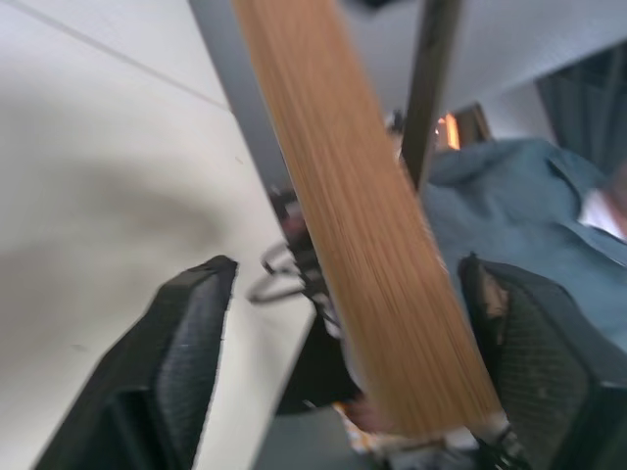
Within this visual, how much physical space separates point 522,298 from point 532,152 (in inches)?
32.05

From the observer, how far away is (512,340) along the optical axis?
0.245ft

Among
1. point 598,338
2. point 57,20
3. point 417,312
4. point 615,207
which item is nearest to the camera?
point 598,338

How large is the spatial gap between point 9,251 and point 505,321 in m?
0.22

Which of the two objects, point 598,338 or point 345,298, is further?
point 345,298

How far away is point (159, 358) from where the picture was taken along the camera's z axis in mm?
61

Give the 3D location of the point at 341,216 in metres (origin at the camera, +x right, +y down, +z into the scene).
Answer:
(0.007, -0.005, 0.095)

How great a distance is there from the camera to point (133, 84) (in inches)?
15.07

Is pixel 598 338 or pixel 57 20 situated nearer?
pixel 598 338

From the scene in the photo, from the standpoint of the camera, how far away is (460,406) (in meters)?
0.08

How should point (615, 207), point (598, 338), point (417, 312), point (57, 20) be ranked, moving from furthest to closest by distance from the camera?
1. point (615, 207)
2. point (57, 20)
3. point (417, 312)
4. point (598, 338)

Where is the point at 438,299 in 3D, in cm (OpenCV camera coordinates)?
(2.8, 1.4, 8.6)

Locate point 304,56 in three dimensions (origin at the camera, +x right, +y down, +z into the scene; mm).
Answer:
(-3, -50, 106)

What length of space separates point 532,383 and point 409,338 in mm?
25

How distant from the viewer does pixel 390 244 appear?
0.09 metres

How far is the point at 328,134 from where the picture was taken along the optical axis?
97 millimetres

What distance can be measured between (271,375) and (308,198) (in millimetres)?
359

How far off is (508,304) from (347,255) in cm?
3.6

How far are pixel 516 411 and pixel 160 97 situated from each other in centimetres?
45.4

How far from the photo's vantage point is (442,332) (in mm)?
84

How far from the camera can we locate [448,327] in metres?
0.08

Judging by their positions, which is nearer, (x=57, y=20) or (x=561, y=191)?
(x=57, y=20)

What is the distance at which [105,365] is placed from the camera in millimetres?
62
